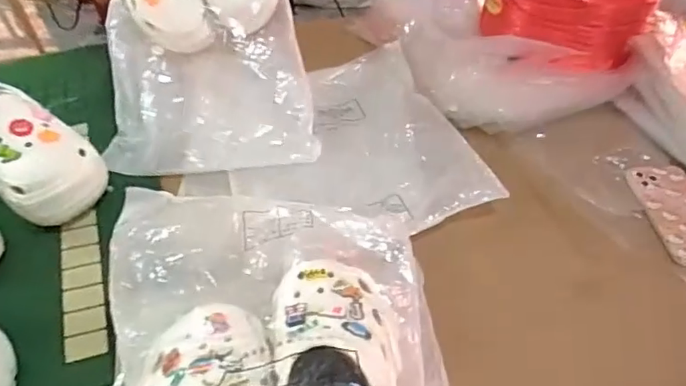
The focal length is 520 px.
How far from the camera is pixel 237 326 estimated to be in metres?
0.487

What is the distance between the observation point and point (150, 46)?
2.570 feet

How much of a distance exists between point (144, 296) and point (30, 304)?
17.0 centimetres

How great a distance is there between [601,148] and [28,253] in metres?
0.726

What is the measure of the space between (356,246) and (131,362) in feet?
0.779

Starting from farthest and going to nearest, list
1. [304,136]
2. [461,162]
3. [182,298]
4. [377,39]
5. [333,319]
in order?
[377,39] → [304,136] → [461,162] → [182,298] → [333,319]

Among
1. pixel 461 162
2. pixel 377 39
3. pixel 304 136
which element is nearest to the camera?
pixel 461 162

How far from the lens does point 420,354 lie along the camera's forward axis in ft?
1.641

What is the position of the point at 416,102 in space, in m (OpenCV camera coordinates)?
(0.110, -0.132, 0.763)

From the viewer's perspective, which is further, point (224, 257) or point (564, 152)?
point (564, 152)

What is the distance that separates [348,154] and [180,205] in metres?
0.247

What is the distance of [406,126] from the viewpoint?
73.6 cm

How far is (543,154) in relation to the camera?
2.293ft

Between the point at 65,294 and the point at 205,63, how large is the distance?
1.209 ft

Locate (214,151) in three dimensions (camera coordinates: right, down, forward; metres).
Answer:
(-0.170, -0.055, 0.739)

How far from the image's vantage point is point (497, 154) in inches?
27.65

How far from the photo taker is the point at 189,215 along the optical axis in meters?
0.574

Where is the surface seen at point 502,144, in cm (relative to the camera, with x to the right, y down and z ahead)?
(22.3, -6.8, 70.9)

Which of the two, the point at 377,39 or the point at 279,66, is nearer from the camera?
the point at 279,66

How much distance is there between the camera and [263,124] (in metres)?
0.764

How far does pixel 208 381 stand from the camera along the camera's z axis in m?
0.442

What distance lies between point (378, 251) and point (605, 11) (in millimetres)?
568

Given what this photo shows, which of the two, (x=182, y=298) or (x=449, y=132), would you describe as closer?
(x=182, y=298)
